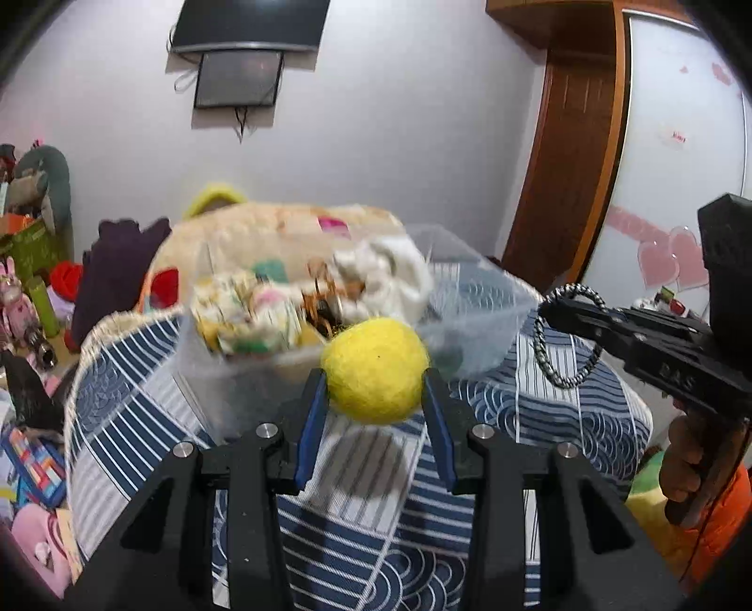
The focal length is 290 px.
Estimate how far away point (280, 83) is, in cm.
103.9
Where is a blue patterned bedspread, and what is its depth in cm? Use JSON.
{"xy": [374, 533], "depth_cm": 12.7}
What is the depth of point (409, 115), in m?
1.412
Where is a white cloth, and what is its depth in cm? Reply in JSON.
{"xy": [393, 270], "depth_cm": 18.6}
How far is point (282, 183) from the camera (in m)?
1.349
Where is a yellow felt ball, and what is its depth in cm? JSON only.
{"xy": [374, 365], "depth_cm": 10.9}
